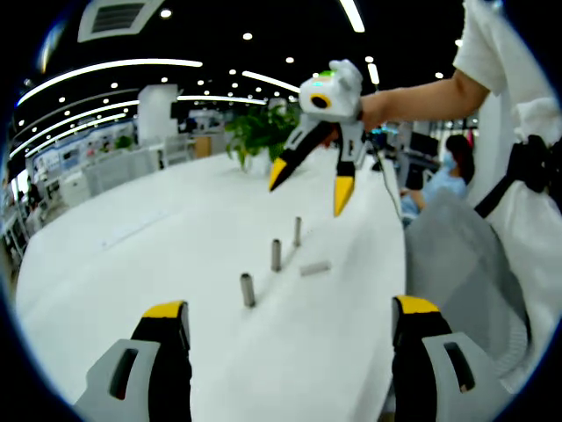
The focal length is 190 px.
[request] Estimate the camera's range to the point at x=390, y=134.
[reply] The z-distance from the camera to the point at x=390, y=134 is 4640 millimetres.
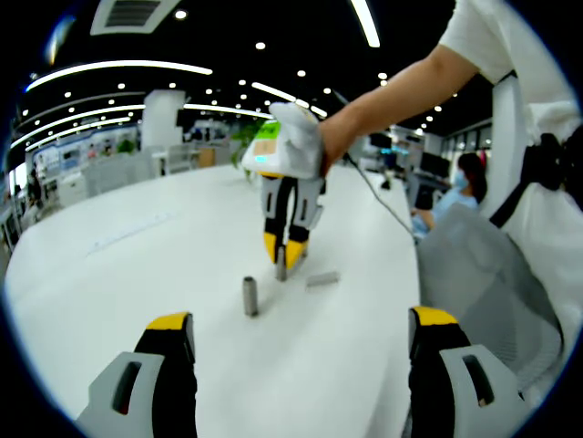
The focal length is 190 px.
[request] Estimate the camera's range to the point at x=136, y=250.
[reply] The z-distance from the camera to the point at x=136, y=250 is 280 millimetres.
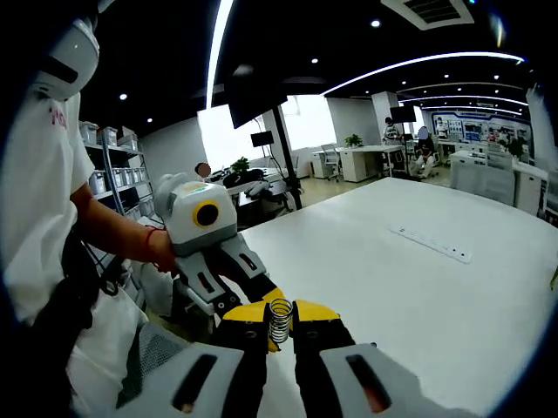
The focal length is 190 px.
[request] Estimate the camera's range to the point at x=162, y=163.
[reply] The z-distance from the camera to the point at x=162, y=163 is 3643 millimetres.
